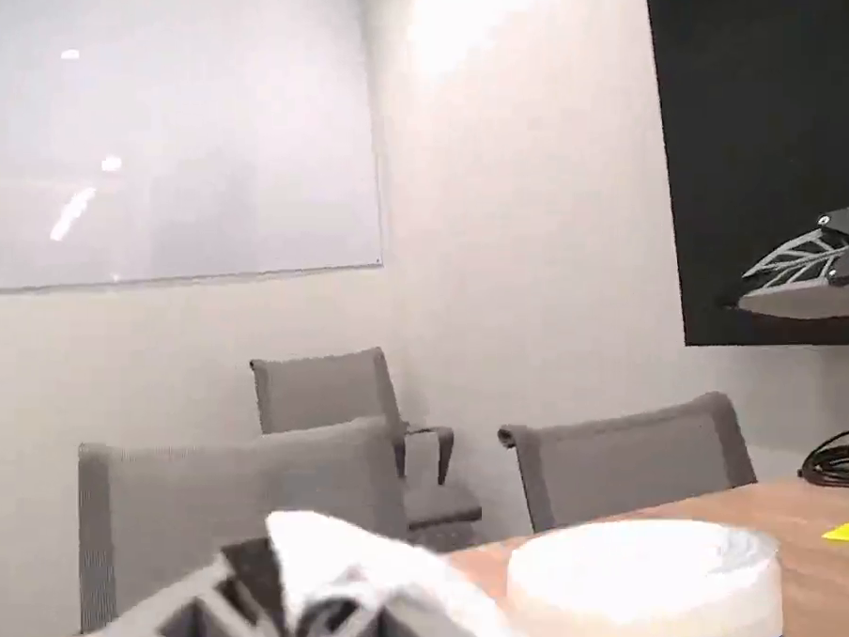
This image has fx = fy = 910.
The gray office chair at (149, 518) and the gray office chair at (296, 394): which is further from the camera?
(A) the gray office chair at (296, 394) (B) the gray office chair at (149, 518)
(A) the gray office chair at (296, 394)
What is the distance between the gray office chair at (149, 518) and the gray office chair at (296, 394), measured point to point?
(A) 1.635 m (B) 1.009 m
(A) 1.635 m
